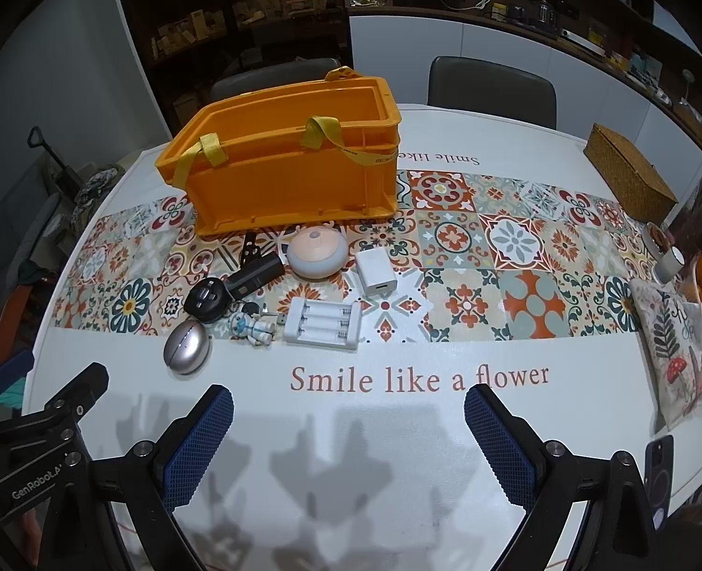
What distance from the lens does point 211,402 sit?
0.297ft

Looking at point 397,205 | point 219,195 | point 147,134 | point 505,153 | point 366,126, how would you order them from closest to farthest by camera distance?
point 366,126
point 219,195
point 397,205
point 505,153
point 147,134

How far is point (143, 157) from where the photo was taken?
0.637m

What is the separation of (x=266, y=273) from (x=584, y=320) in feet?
1.314

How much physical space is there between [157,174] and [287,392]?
2.046 ft

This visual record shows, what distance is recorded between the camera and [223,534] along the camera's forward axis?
18.4cm

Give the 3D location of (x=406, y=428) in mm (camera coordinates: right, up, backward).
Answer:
(52, -131, -241)

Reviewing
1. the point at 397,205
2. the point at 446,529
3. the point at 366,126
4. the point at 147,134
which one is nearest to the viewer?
the point at 446,529

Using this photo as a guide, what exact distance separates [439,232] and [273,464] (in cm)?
33.2

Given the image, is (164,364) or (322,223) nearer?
(164,364)

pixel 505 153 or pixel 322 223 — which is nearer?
pixel 322 223

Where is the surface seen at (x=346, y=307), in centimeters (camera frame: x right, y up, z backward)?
(-0.5, -2.3, -30.4)

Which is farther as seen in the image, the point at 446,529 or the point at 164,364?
the point at 164,364

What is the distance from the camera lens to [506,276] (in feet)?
1.055

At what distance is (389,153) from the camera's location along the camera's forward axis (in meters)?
0.293

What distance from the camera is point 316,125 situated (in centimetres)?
25.2

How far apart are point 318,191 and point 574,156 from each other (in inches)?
24.83

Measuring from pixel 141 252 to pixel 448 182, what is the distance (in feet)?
1.718

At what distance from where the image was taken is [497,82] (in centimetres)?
53.7

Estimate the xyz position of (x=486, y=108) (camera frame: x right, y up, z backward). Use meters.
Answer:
(0.346, 0.463, -0.586)

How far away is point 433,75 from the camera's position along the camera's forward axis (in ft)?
1.805

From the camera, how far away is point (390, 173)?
0.344m

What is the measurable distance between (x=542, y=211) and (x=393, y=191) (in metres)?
0.250
